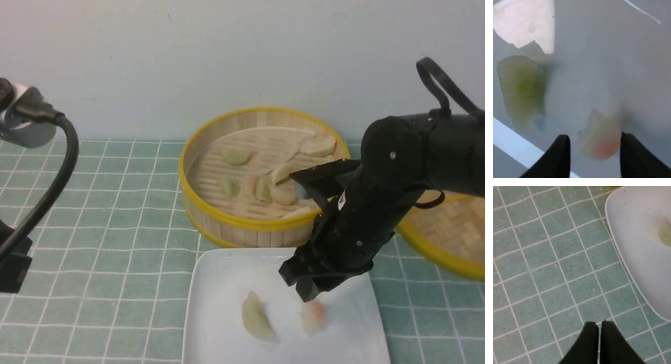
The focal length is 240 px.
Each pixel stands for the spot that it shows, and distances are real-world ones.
Distance from the point at (x=496, y=216) to the point at (x=561, y=286)?
6.3in
Depth reading at the point at (x=560, y=267)?
15.7in
depth of the point at (x=496, y=216)
16.4in
How far is the point at (x=559, y=324) away from the point at (x=624, y=282)?
4.9in
Distance of the point at (x=637, y=290) from the lens?
15.3in
